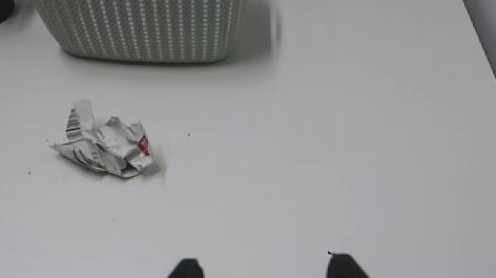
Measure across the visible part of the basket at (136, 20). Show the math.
Real size ~ 18.3 cm
Opposite edges: (38, 10), (245, 10)
Size in the image = 245 - 38 = 207 px
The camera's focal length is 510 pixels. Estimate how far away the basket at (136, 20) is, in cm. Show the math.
Depth = focal length * real size / size in the image = 510 * 18.3 / 207 = 45.1 cm
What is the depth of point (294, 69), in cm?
51.6
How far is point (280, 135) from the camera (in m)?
0.457
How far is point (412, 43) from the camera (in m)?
0.555
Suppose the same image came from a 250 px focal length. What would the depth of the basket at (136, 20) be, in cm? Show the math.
Depth = focal length * real size / size in the image = 250 * 18.3 / 207 = 22.1 cm
